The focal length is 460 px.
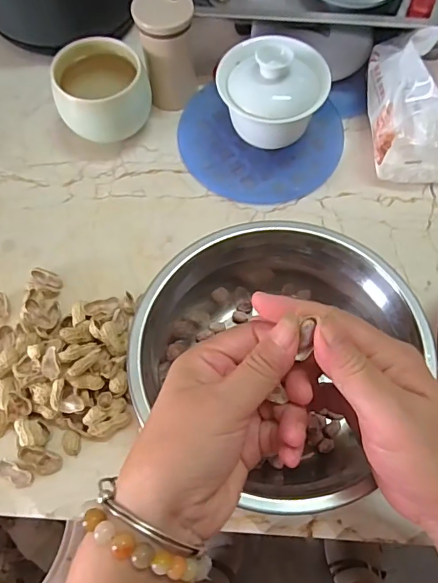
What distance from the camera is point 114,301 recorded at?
37.3 centimetres

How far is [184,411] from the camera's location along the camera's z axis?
0.685 feet

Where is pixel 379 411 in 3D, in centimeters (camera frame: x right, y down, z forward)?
(7.3, 5.4, 20.3)

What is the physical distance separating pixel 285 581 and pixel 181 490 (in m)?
0.61

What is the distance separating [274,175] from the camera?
0.44m

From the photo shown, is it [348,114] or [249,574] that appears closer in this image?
[348,114]

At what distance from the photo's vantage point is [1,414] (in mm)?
328

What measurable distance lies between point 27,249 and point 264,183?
216 mm

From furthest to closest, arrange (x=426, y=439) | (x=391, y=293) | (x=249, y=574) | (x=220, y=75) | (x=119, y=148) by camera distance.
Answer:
(x=249, y=574)
(x=119, y=148)
(x=220, y=75)
(x=391, y=293)
(x=426, y=439)

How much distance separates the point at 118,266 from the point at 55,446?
15.3 centimetres

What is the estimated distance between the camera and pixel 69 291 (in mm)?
383

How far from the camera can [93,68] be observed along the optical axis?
0.42 meters

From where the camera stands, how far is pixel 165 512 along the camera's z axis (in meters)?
0.20

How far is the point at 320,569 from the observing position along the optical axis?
26.38 inches

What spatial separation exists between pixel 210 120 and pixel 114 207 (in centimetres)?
12.7

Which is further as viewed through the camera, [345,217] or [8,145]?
[8,145]

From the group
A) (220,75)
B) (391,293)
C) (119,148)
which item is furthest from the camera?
(119,148)

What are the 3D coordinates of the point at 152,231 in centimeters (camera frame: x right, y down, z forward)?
(-5.7, -5.1, 41.3)

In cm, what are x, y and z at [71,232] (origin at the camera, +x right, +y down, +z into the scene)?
(-12.7, -4.9, 41.5)

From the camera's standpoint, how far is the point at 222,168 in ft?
1.45

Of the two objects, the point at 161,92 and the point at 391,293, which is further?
the point at 161,92

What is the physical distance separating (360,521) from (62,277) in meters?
0.30

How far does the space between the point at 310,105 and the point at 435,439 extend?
0.974 ft
